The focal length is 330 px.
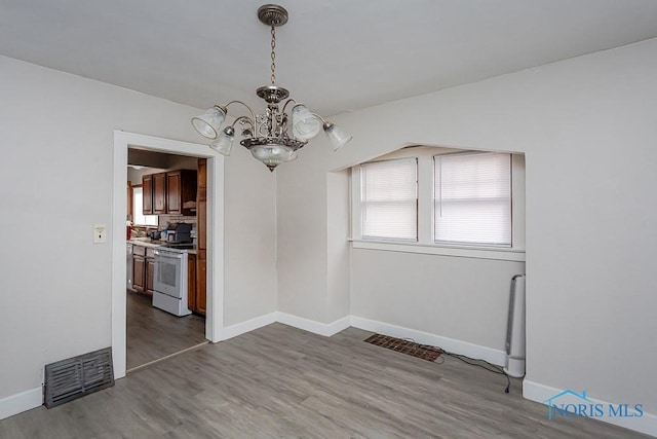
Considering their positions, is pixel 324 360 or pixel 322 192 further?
pixel 322 192

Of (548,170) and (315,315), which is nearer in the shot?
(548,170)

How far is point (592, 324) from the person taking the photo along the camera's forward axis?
7.87 ft

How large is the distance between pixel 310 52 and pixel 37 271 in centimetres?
268

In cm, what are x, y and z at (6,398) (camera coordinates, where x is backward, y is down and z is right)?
(-240, 131, -236)

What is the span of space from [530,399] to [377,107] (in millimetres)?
2997

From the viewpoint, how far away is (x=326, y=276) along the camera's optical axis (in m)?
3.95

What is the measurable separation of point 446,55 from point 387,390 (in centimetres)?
269

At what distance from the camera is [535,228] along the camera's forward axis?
8.61ft

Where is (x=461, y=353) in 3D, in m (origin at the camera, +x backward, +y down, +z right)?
(-3.40, 1.39, 1.38)

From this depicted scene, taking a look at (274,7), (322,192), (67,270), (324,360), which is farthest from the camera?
(322,192)

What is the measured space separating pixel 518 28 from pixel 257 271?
140 inches

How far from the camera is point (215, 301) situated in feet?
12.3

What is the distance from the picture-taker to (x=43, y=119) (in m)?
2.58

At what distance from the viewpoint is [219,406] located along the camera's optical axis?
2.52 meters

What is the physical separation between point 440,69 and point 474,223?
158cm

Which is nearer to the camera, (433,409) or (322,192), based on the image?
(433,409)

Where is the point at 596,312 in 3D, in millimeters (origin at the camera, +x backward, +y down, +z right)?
(-2385, 673, 1956)

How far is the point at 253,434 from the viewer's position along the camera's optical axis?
7.24 feet

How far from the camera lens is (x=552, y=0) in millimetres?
1792

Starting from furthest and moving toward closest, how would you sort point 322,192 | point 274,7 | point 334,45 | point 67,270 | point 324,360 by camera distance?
point 322,192
point 324,360
point 67,270
point 334,45
point 274,7

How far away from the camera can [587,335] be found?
7.93 feet

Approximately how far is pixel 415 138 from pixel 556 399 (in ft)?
8.11
